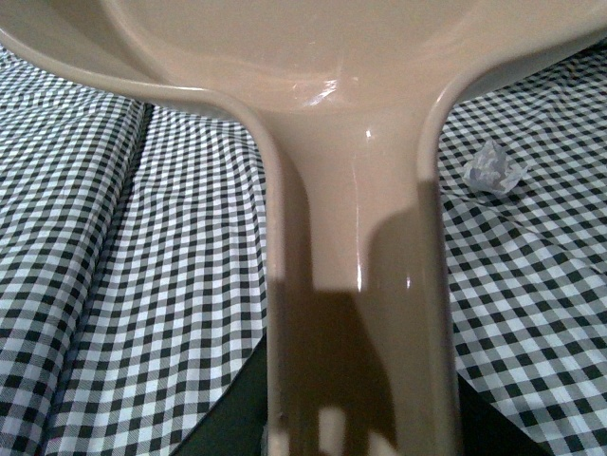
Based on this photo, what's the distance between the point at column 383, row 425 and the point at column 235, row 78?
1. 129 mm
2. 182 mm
1.
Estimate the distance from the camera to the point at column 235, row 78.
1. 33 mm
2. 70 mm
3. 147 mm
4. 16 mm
3.
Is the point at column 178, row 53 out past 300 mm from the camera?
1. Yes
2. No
2.
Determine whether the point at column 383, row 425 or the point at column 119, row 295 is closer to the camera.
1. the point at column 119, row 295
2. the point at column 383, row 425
2.
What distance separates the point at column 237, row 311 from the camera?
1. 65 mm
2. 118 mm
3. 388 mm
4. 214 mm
3.
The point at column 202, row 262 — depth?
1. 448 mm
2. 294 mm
1.
